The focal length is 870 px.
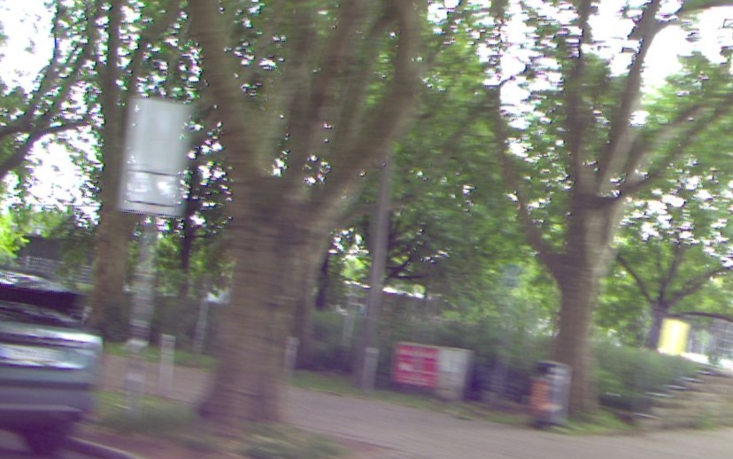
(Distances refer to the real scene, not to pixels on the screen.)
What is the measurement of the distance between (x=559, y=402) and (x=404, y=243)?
23.9 meters

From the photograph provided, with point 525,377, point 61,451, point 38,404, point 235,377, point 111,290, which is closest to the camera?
point 38,404

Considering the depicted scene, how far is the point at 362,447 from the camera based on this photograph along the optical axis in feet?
34.3

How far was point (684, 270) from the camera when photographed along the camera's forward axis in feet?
108

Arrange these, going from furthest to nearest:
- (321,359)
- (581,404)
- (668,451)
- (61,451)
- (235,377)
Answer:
(321,359) → (581,404) → (668,451) → (235,377) → (61,451)

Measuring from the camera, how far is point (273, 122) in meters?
11.5

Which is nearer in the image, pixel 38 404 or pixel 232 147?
pixel 38 404

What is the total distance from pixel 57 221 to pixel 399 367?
2840 cm

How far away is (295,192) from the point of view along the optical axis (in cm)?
981

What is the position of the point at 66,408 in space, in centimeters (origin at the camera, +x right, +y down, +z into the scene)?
(-254, 151, 812)

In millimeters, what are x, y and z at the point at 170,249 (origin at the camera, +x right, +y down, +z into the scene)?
(-8086, 957, 39926)

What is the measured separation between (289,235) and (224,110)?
140 centimetres

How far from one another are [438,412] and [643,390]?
3859 millimetres

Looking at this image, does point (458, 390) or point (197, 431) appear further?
point (458, 390)

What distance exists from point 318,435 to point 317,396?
618cm

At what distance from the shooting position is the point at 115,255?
25.2m

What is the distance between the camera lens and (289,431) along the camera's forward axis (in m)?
9.93

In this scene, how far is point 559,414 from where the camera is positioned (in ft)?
44.9

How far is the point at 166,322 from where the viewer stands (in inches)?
992

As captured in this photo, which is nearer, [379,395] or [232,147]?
[232,147]

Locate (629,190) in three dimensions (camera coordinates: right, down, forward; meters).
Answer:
(4.61, -0.74, 15.13)

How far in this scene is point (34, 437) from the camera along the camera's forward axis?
896 cm

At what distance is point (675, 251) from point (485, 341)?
1485cm
